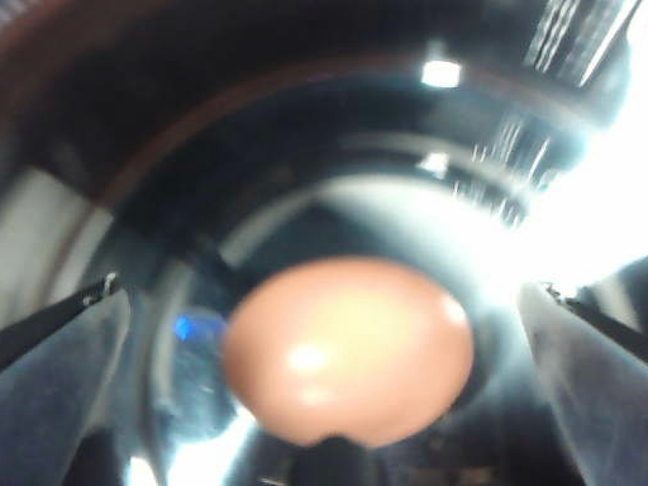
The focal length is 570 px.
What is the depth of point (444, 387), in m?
0.110
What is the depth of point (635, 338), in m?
0.102
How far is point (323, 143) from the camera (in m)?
0.196
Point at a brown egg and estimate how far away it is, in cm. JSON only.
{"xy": [352, 347], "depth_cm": 10.7}
